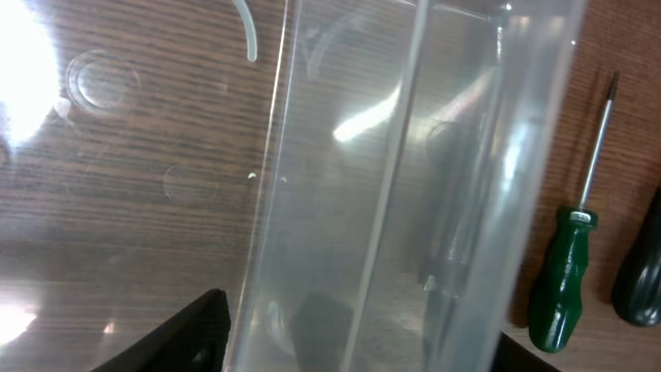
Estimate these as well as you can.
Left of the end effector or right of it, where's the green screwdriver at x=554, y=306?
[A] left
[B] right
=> B
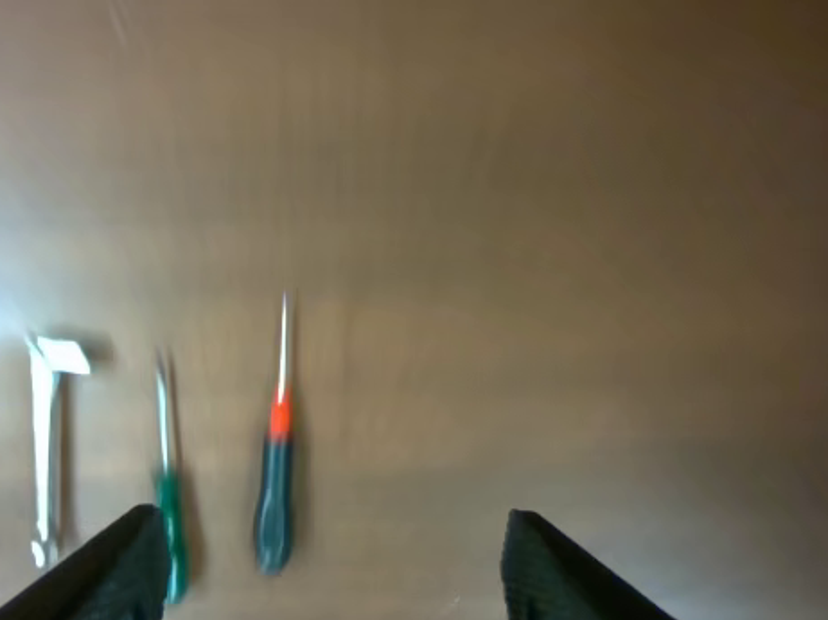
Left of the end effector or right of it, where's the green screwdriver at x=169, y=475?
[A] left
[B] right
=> A
